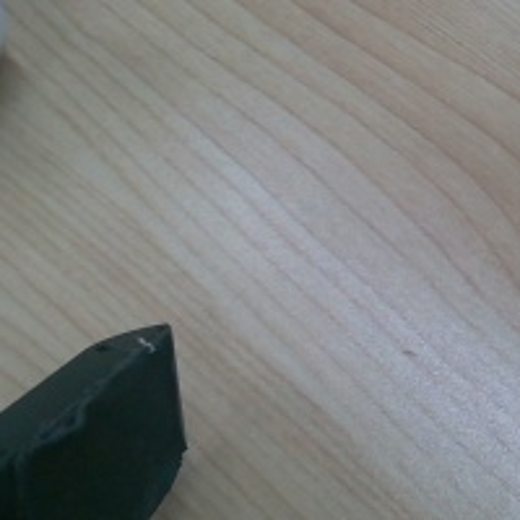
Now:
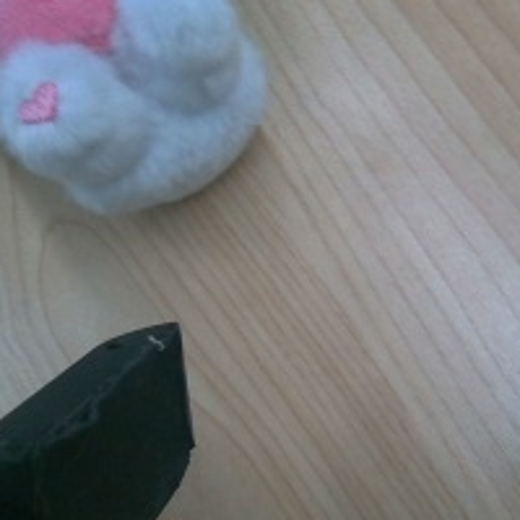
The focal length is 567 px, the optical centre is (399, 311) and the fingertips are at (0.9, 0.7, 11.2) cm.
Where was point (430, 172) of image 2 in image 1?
[210, 72]
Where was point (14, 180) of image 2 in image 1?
out of view
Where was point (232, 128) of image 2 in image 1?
out of view
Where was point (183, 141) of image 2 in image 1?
out of view
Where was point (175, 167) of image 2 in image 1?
out of view
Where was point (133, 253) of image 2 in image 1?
out of view
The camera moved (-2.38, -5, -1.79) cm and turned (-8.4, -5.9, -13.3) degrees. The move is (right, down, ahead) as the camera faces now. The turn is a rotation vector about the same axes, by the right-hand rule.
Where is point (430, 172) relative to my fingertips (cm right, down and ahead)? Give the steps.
Match in image 1: (210, 72)
Lens distortion: small
Without the rotation = (210, 72) rotated by (8.4, 5.9, 13.3) degrees = (333, -59)
Shift in y = -59 − 172 = -231 px
Pixels from centre = -59 − 311 = -370 px
Depth = (focal length × move down − pixels from centre × move ahead) / shift = (567 × (-5) − (-370) × (-1.79)) / (-231) = (-2835 − 662.3) / (-231) = -3497.3 / (-231) = 15.1 cm
Right of the camera = (x − centre x) × depth / focal length = (430 − 399) × 15.1 / 567 = 0.8 cm
Down from the camera = (y − centre y) × depth / focal length = (172 − 311) × 15.1 / 567 = -3.7 cm
From the fingertips = (right, down, depth) − fingertips = (0.8, -3.7, 15.1) − (0.9, 0.7, 11.2) = (-0.1, -4.4, 3.9) cm
Between the fingers? no
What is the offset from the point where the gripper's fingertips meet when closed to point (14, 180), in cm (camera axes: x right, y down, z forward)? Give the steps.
Match in image 1: out of view, so can't triangulate
Depth by eye ≈ 15.1 cm
Right of the camera = (x − centre x) × depth / focal length = (14 − 399) × 15.1 / 567 = -10.3 cm
Down from the camera = (y − centre y) × depth / focal length = (180 − 311) × 15.1 / 567 = -3.5 cm
From the fingertips = (right, down, depth) − fingertips = (-10.3, -3.5, 15.1) − (0.9, 0.7, 11.2) = (-11.2, -4.2, 3.9) cm
Between the fingers? no
